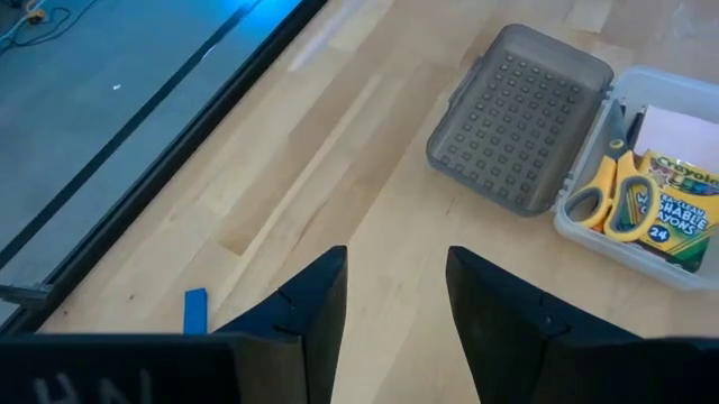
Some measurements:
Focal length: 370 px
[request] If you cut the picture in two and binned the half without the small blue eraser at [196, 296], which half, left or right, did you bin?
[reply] right
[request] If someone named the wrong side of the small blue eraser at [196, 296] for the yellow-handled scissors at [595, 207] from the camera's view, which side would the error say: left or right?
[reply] left
